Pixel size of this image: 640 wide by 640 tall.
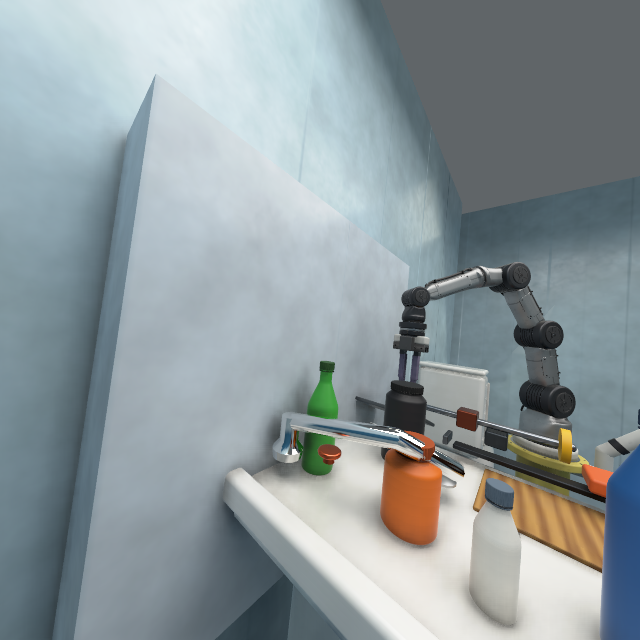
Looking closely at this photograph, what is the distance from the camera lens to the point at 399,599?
0.26m

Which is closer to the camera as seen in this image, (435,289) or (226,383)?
(226,383)

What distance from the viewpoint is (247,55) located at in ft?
1.88

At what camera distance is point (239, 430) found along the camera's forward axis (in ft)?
1.37

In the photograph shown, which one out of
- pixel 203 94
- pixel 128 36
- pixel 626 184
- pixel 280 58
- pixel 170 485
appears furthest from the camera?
pixel 626 184

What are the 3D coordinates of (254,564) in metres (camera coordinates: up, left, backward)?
(-0.476, 0.127, -0.457)

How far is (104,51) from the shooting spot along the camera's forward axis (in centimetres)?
38.6

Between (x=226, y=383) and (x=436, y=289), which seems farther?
(x=436, y=289)

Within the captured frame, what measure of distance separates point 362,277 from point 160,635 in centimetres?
77.4

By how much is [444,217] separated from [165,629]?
2.42 metres

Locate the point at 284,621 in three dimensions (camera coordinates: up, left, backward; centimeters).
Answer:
(-98.7, 11.6, -76.9)

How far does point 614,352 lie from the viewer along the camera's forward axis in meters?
1.82

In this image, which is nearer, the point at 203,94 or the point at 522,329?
the point at 203,94

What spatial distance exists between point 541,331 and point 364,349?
47.6 centimetres

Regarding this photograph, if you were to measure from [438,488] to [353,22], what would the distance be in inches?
57.89

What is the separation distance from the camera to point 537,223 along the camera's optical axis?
7.185ft

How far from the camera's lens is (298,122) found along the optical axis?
70.7 cm

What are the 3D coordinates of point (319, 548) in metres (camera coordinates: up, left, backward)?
(-0.274, 0.001, -0.282)

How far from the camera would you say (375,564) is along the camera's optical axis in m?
0.29

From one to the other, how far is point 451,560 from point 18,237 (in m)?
0.74

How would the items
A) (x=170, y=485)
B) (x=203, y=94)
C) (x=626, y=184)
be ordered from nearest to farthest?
1. (x=170, y=485)
2. (x=203, y=94)
3. (x=626, y=184)

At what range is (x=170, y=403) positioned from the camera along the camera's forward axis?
0.33m

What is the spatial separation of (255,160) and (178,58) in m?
0.29
